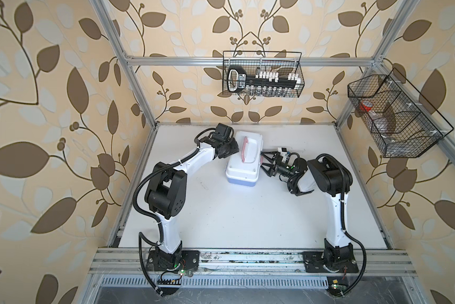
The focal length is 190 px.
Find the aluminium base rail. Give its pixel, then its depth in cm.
(104, 262), 76.5 cm
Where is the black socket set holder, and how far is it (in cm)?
(261, 83), 85.1 cm
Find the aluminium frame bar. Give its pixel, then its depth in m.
(217, 62), 0.914 m
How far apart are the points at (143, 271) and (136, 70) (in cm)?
90.6
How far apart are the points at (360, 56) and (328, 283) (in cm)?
98.3
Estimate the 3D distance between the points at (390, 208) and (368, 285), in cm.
34.4
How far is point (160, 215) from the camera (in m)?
0.541
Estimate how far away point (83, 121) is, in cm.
70.7
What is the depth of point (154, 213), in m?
0.545
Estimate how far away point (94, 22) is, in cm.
76.7
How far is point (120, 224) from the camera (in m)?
0.890
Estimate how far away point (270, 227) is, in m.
0.842
